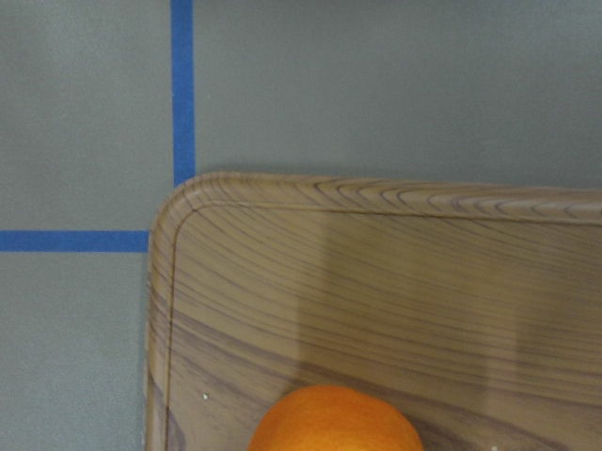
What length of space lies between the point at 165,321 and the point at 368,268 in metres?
0.090

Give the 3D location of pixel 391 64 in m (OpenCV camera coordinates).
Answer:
(0.039, -0.071, 0.190)

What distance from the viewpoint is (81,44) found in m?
0.200

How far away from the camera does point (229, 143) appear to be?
7.71 inches

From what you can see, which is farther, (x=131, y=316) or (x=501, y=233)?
(x=131, y=316)

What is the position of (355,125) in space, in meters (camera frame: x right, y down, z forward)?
(0.023, -0.045, 0.192)

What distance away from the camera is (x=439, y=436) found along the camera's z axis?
0.181 meters

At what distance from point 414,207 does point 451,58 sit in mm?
67

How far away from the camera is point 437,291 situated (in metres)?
0.179

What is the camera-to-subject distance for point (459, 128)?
0.618ft

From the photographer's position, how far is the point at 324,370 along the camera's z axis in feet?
0.603

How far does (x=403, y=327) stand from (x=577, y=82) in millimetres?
127

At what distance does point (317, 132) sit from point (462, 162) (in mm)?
64

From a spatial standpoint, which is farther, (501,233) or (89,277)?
(89,277)

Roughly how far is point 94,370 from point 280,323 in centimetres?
9.5

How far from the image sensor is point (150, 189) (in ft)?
0.655

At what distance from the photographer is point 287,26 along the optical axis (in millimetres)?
192

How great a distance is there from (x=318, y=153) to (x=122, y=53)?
3.94 inches

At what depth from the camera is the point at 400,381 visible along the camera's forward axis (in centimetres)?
18.2

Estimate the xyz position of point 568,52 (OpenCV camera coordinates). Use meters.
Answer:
(0.113, -0.075, 0.184)
